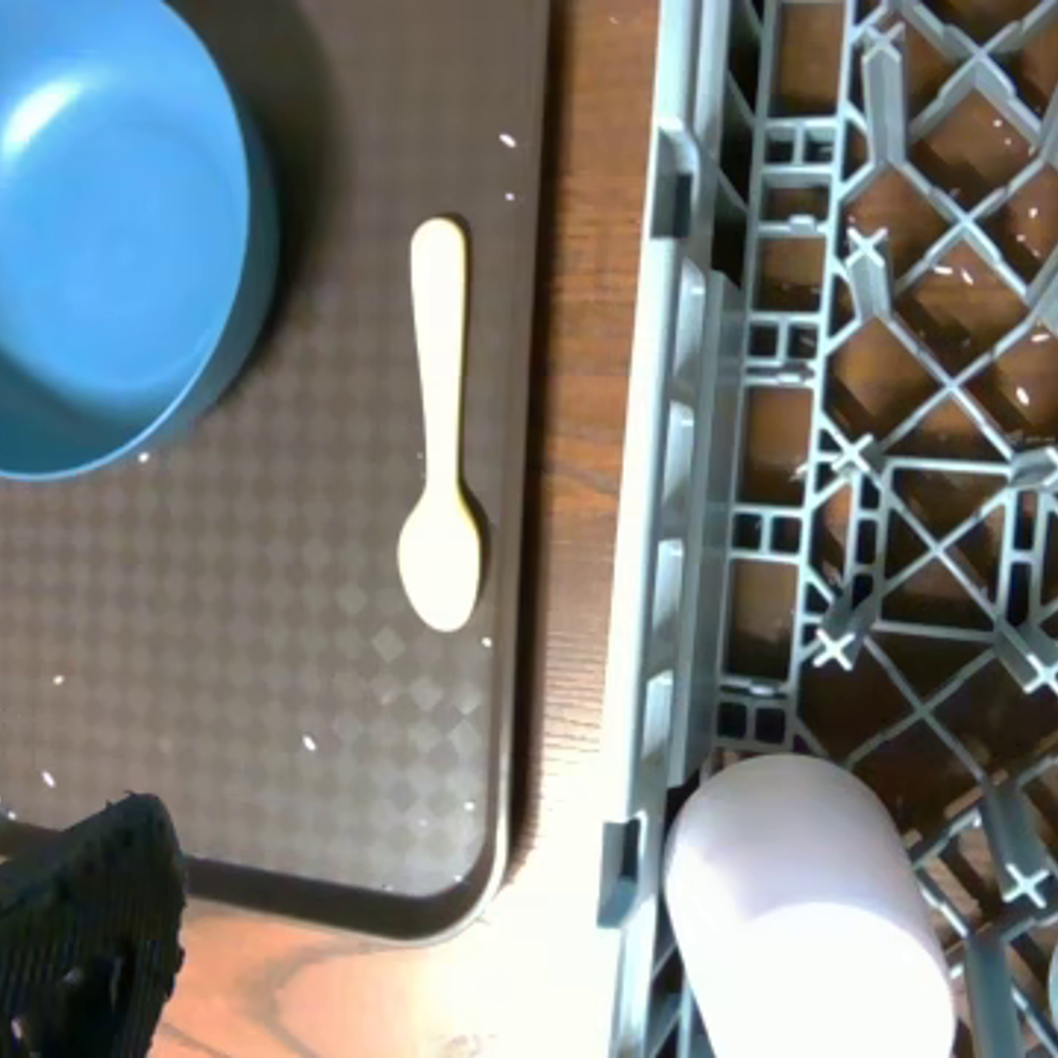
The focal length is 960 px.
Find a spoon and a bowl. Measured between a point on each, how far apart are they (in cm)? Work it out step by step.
Spoon: at (442, 548), depth ≈ 37.4 cm
Bowl: at (63, 218), depth ≈ 42.7 cm
Gap in the image plane ≈ 23.4 cm
Depth gap = 42.7 - 37.4 = 5.3 cm
Total distance = √(gap in the image plane² + depth gap²) = √(23.4² + 5.3²) = 24.0 cm
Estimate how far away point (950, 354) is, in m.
0.325
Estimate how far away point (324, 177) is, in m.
0.394
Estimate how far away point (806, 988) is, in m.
0.214
